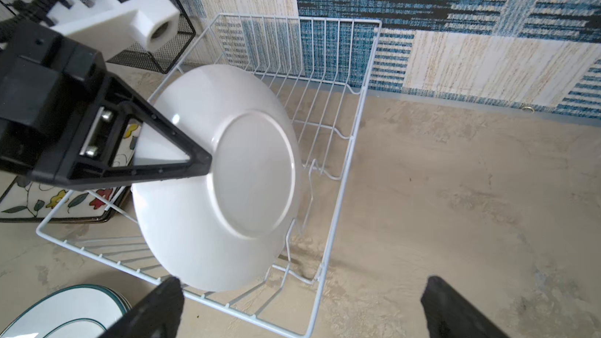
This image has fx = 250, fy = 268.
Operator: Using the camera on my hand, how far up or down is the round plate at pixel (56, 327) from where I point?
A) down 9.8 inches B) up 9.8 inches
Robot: A)
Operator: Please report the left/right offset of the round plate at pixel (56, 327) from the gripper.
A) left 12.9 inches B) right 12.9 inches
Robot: A)
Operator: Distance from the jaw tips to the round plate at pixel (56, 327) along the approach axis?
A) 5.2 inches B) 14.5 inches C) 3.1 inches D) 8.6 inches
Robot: A)
